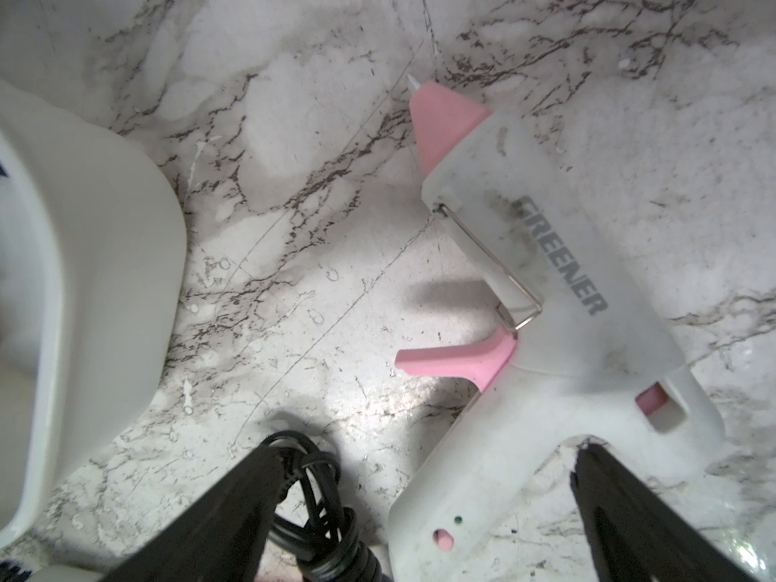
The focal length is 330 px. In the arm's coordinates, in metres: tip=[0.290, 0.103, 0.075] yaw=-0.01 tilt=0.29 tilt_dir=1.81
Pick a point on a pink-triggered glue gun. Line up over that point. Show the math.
Pink-triggered glue gun: pixel (580, 366)
Where the gripper would land: (439, 366)
Gap right in the picture ≈ 0.050 m
Gap up in the picture ≈ 0.020 m
Picture right, in the arm's axes = (cos(yaw), sin(yaw)) = (cos(-0.01), sin(-0.01)) = (1.000, -0.010)
Picture up, in the arm's axes = (-sin(yaw), cos(yaw)) = (0.010, 1.000)
Move = gap right × picture right + gap up × picture up = 0.050 × (1.000, -0.010) + 0.020 × (0.010, 1.000) = (0.050, 0.019) m
Target = tip + move = (0.290, 0.103) + (0.050, 0.019) = (0.340, 0.122) m
Distance to move = √(0.050² + 0.019²) = 0.053 m
Lined up already (within 0.02 m)? 0.053 ≥ 0.02, so no
